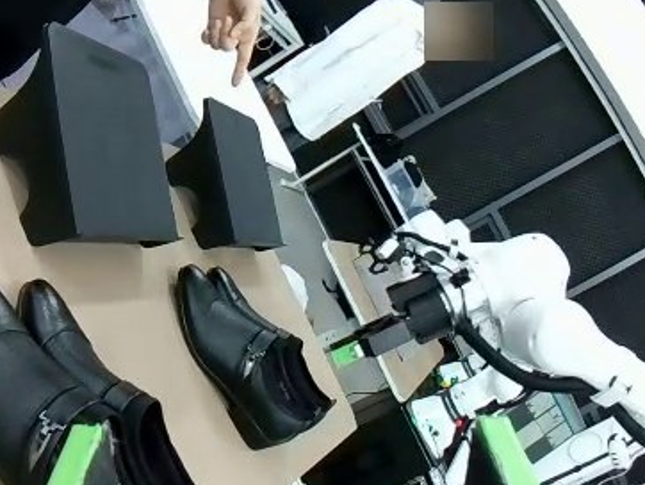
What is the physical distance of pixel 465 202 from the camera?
4.764 m

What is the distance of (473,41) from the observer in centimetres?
471.7

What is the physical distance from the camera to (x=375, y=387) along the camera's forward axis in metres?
2.180

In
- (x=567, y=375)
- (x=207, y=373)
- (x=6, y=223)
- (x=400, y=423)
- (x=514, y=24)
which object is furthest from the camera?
(x=514, y=24)

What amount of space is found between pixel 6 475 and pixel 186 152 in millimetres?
678

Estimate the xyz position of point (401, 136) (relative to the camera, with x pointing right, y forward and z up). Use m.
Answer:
(0.618, 4.953, 0.823)

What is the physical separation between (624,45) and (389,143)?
1944mm

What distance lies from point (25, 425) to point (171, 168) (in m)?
0.666

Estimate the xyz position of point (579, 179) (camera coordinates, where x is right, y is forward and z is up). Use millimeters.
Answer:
(1873, 4441, 464)

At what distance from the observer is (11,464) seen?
42.6 cm

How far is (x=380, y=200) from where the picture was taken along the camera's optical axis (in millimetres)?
4738

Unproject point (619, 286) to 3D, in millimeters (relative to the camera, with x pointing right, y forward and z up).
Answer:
(2130, 4304, -303)

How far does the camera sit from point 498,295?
820 mm

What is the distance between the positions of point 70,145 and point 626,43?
434.2 centimetres

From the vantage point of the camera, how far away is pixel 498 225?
4672mm

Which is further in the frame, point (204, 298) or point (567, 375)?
point (204, 298)

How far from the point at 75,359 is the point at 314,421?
1.348ft

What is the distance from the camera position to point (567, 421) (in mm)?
3454

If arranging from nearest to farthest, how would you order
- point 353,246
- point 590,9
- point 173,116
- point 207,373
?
point 207,373 < point 173,116 < point 353,246 < point 590,9

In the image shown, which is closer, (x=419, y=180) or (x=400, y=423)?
(x=400, y=423)

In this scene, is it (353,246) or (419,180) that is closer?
(353,246)

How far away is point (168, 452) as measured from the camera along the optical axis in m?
0.533

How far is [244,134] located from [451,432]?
1434mm
